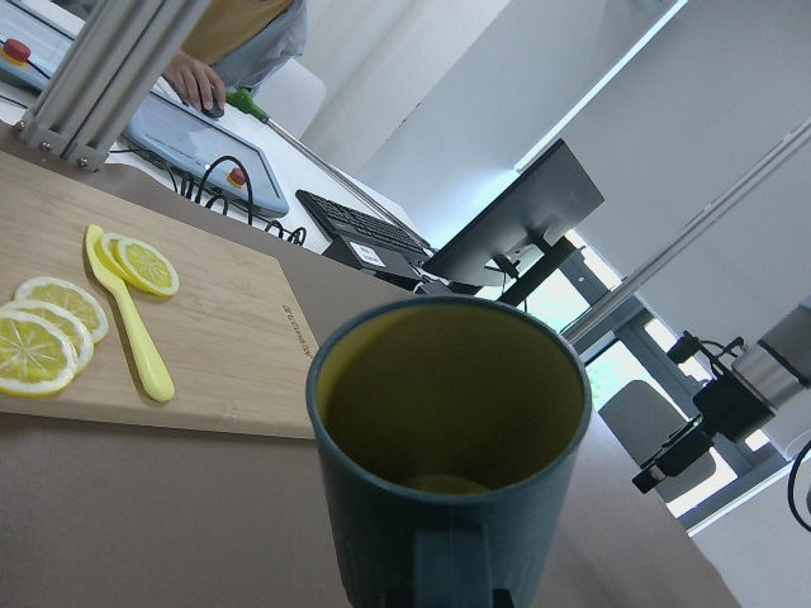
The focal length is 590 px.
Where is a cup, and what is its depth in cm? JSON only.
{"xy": [449, 402], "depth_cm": 21.1}
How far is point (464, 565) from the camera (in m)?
0.128
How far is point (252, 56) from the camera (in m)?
1.574
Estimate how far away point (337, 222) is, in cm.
123.2
